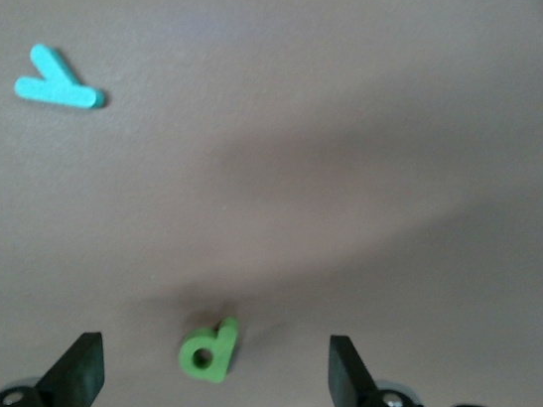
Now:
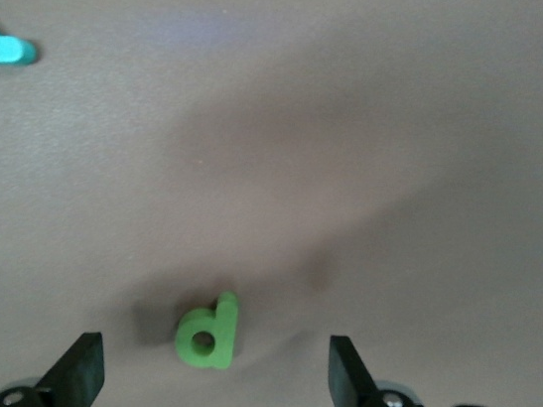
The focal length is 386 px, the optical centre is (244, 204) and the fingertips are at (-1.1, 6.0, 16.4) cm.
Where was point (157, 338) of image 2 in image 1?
[164, 347]
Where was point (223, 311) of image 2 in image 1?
[224, 334]
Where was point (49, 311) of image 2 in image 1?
[76, 310]
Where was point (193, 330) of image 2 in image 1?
[196, 346]
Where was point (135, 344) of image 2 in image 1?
[145, 350]
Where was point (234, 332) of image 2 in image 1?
[231, 353]
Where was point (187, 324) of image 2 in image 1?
[191, 340]
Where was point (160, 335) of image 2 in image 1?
[167, 344]
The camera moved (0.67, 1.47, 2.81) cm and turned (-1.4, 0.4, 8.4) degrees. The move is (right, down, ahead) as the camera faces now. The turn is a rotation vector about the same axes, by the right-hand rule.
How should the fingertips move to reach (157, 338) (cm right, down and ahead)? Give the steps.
Same point in image 1: (164, 347)
Lens distortion: small
Corrected for the turn = (164, 347) rotated by (1.4, -0.4, -8.4) degrees = (183, 347)
Shift in x = 183 - 157 = 26 px
Pixels from centre = 183 - 244 = -61 px
Depth = (focal length * move right - pixels from centre * move ahead) / shift = (386 * 0.67 - (-61) * 2.81) / 26 = (258.62 - (-171.41)) / 26 = 430.03 / 26 = 16.5 cm
Right of the camera = (x - centre x) * depth / focal length = (157 - 244) * 16.5 / 386 = -3.7 cm
Down from the camera = (y - centre y) * depth / focal length = (338 - 204) * 16.5 / 386 = 5.7 cm
From the fingertips = (right, down, depth) - fingertips = (-3.7, 5.7, 16.5) - (-1.1, 6.0, 16.4) = (-2.6, -0.3, 0.1) cm
If I closed now, would that point be between the fingertips? maybe
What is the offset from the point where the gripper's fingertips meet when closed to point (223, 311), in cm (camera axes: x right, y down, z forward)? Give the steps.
Same point in image 1: (224, 334)
Lens distortion: small
Corrected for the turn = (224, 334) rotated by (1.4, -0.4, -8.4) degrees = (240, 325)
Shift in x = 240 - 223 = 17 px
Pixels from centre = 240 - 244 = -4 px
Depth = (focal length * move right - pixels from centre * move ahead) / shift = (386 * 0.67 - (-4) * 2.81) / 17 = (258.62 - (-11.24)) / 17 = 269.86 / 17 = 15.9 cm
Right of the camera = (x - centre x) * depth / focal length = (223 - 244) * 15.9 / 386 = -0.9 cm
Down from the camera = (y - centre y) * depth / focal length = (311 - 204) * 15.9 / 386 = 4.4 cm
From the fingertips = (right, down, depth) - fingertips = (-0.9, 4.4, 15.9) - (-1.1, 6.0, 16.4) = (0.2, -1.6, -0.5) cm
If I closed now, would that point be between the fingertips? maybe
